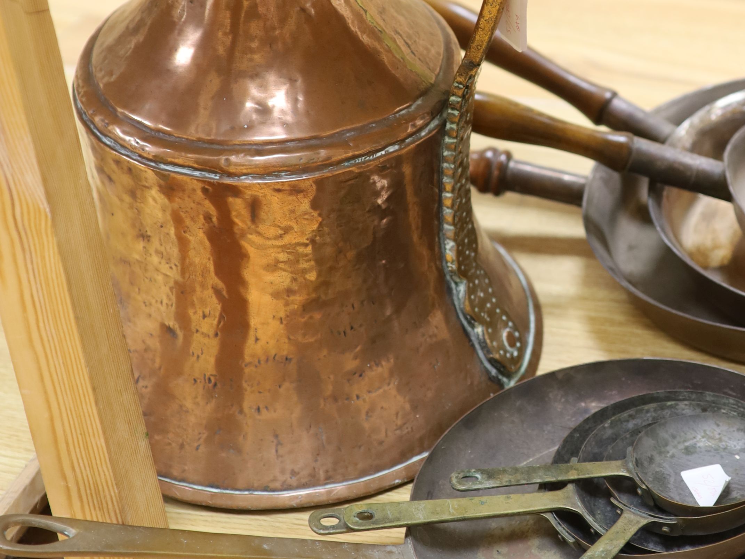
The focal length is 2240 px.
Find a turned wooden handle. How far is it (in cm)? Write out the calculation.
Position in the image: (598, 144)
Opposite edges: (476, 110), (726, 182)
Size in the image = √((726 − 476)² + (182 − 110)²) = 260 px
True size ≈ 14.6 cm
Depth = focal length × true size / size in the image = 2240 × 14.6 / 260 = 125.8 cm
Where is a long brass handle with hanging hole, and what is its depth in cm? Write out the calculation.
Position in the image: (437, 511)
Opposite edges: (309, 520), (577, 501)
Size in the image = √((577 − 309)² + (520 − 501)²) = 269 px
True size ≈ 13.0 cm
Depth = focal length × true size / size in the image = 2240 × 13.0 / 269 = 108.3 cm
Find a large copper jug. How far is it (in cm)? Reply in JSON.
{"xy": [294, 150], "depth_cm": 107.6}
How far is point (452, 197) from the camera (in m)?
1.141
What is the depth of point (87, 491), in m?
1.046
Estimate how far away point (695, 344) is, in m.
1.216
